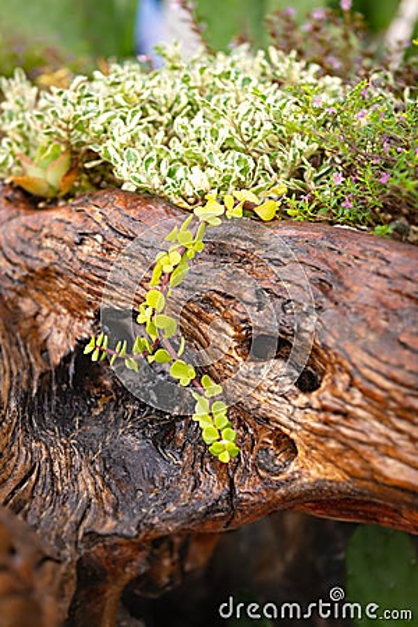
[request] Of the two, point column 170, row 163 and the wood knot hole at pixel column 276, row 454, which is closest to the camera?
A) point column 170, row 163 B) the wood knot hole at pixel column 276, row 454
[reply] B
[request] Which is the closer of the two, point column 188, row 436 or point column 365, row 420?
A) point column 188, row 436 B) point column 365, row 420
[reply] B
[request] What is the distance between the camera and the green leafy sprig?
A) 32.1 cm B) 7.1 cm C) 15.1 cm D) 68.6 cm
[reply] D
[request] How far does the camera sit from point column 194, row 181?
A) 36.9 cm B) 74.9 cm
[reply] B
